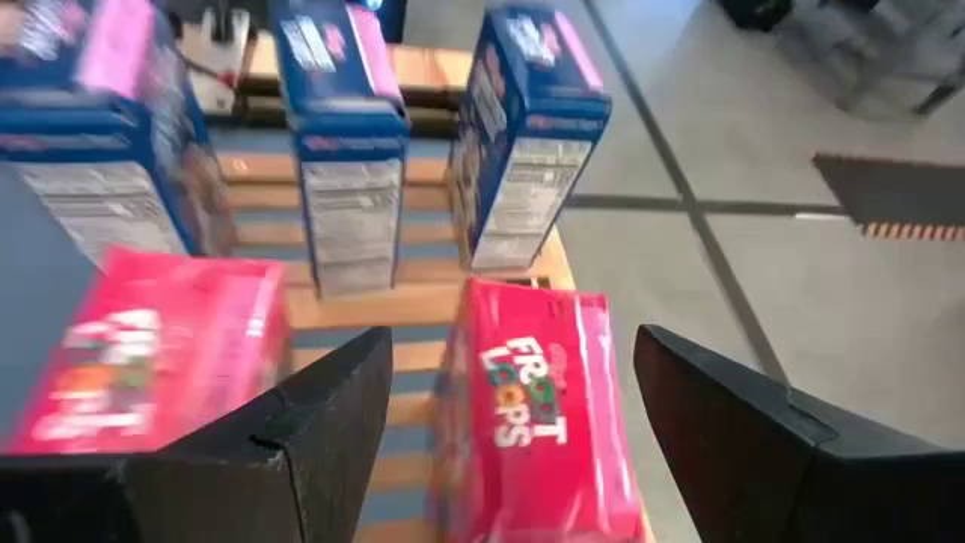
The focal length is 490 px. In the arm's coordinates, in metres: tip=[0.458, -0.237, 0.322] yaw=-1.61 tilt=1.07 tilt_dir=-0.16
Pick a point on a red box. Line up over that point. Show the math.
Red box: pixel (519, 400)
Spot straight below the gripper: (504, 391)
Gap right in the picture ≈ 0.004 m
Gap up in the picture ≈ -0.002 m
Picture right, in the arm's axes = (cos(yaw), sin(yaw)) = (cos(-1.61), sin(-1.61)) = (-0.039, -0.999)
Picture up, in the arm's axes = (-sin(yaw), cos(yaw)) = (0.999, -0.039)
Move = gap right * picture right + gap up * picture up = 0.004 * (-0.039, -0.999) + (-0.002) * (0.999, -0.039) = (-0.002, -0.004) m
Goal = tip + move = (0.458, -0.237) + (-0.002, -0.004) = (0.456, -0.241) m
Length of the move = sqrt((-0.002)^2 + (-0.004)^2) = 0.004 m
Already lined up (within 0.02 m)? 0.004 < 0.02, so yes
